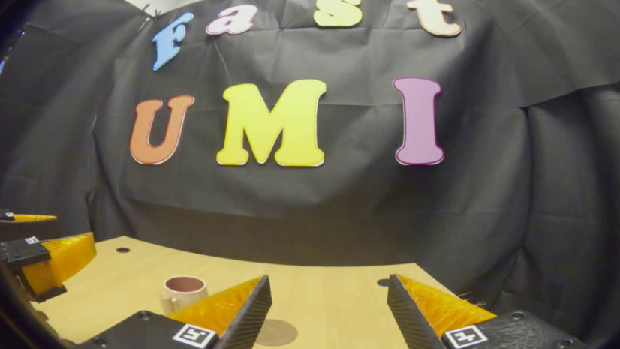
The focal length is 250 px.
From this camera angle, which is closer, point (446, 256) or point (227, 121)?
point (446, 256)

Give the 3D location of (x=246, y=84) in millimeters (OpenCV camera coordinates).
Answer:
(-233, -363, 786)

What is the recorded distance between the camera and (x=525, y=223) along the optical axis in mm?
550

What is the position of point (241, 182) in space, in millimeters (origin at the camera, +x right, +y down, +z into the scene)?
(-214, 27, 726)

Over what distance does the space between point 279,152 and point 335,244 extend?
1.166 ft

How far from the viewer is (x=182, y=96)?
81.6 cm

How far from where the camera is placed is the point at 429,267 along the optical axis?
0.65 meters

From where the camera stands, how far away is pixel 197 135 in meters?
0.77

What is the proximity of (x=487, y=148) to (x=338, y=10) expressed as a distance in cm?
86.3

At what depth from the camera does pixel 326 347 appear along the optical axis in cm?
28.4

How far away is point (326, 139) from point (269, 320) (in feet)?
1.85

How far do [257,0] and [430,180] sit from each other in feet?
3.90

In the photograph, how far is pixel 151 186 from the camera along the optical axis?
75.9 centimetres

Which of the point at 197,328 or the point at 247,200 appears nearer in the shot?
the point at 197,328

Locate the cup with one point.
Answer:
(183,292)

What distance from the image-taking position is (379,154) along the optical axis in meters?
0.67

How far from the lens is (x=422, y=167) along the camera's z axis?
656mm
